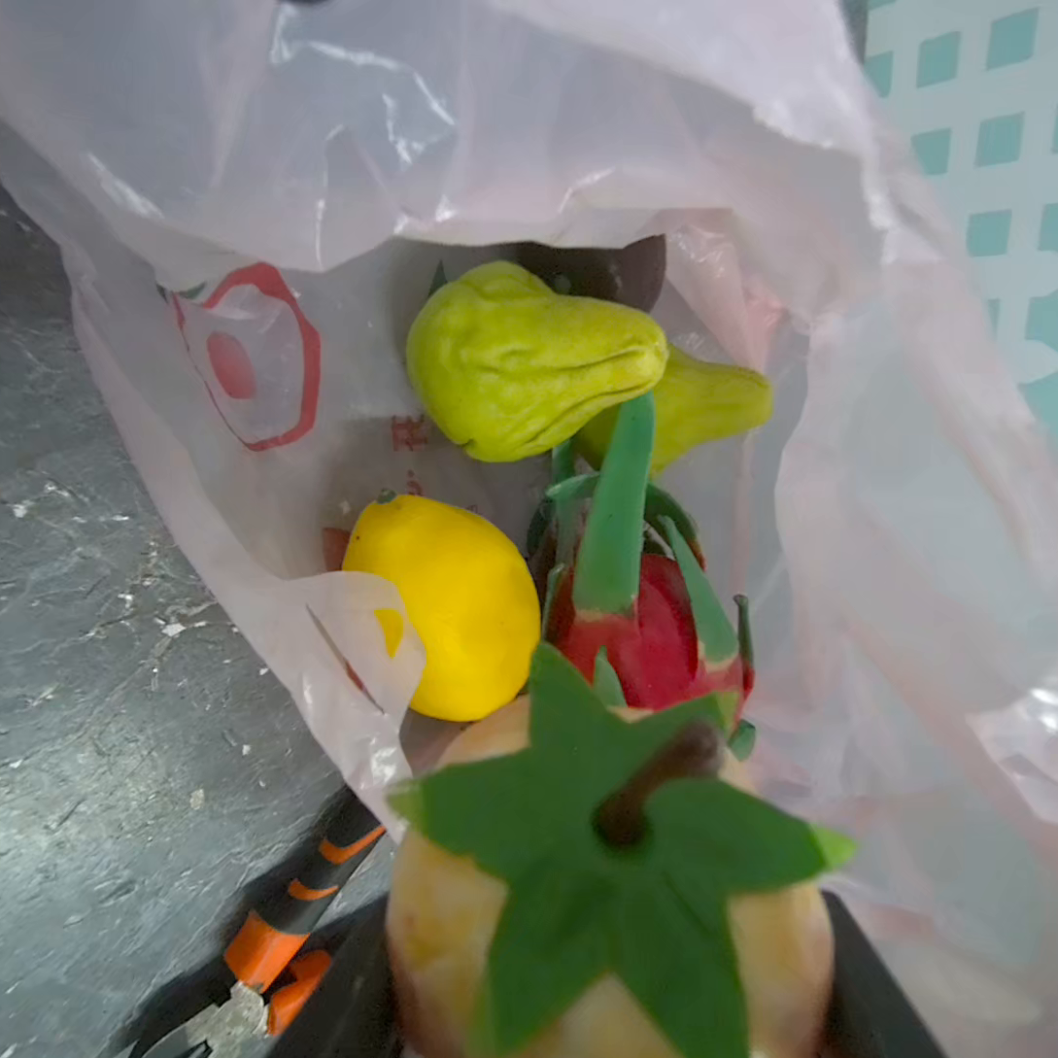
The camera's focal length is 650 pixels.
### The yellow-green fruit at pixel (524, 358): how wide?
70 millimetres

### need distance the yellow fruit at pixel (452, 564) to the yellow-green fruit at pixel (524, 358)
68 millimetres

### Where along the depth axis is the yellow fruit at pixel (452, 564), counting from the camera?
211 millimetres

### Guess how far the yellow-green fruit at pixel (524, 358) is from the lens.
217 millimetres

